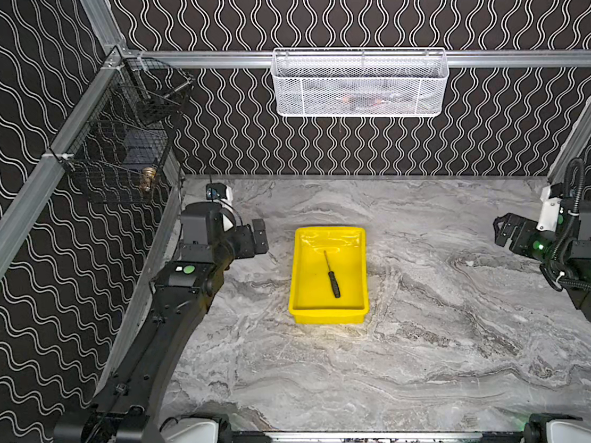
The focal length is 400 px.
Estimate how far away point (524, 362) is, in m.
0.878
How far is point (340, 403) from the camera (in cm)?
83.0
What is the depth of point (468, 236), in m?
1.090
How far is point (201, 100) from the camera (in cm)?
106.2
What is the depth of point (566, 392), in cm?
84.2
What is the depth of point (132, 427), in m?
0.400
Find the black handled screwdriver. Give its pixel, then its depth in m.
(336, 292), 0.964 m
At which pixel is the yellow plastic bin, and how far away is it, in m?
(312, 300), 0.959 m
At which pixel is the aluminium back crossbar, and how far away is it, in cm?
(163, 59), 93.8 cm
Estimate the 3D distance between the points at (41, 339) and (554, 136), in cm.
131.1
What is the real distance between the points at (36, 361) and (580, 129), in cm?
135.4
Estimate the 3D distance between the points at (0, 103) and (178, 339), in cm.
47.6
